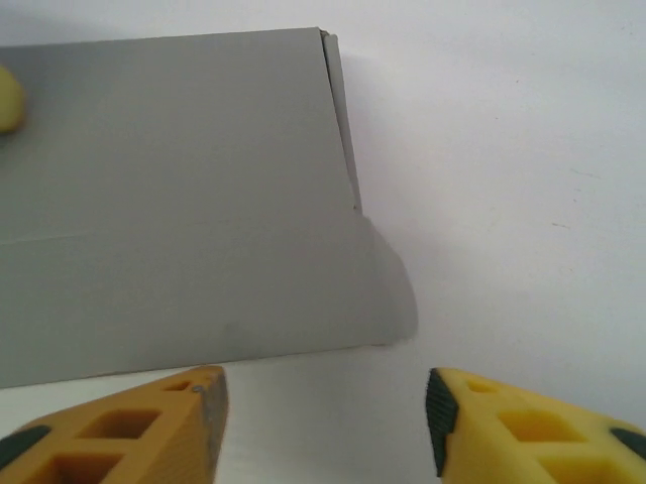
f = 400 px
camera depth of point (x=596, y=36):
227 millimeters
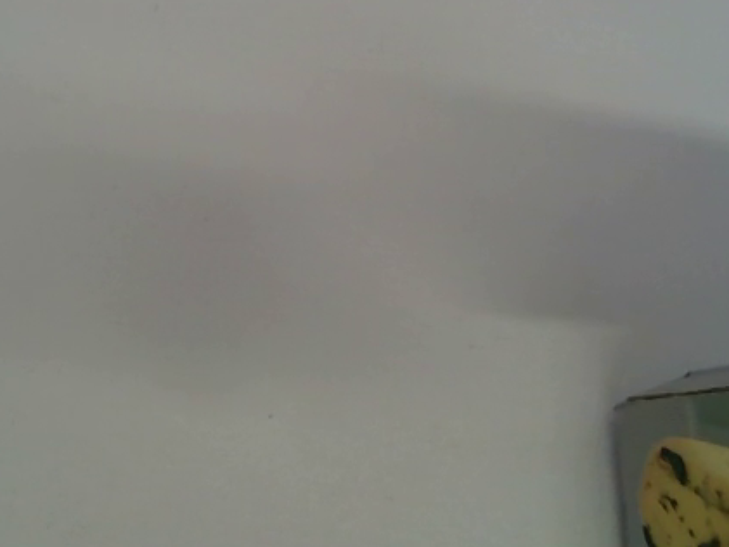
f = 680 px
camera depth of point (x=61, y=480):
224 millimeters
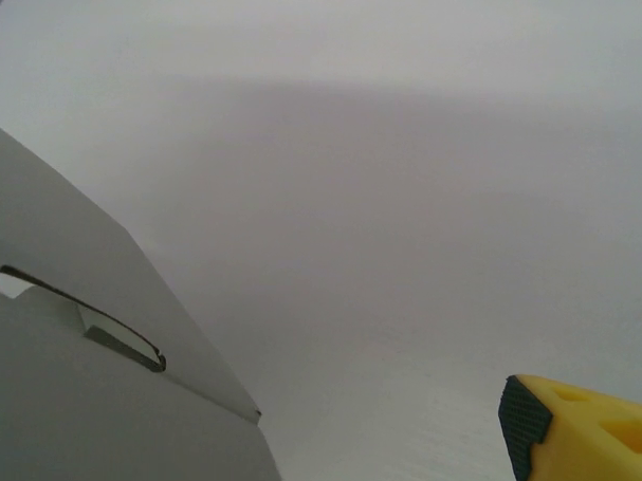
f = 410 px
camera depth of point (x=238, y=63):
328 millimeters
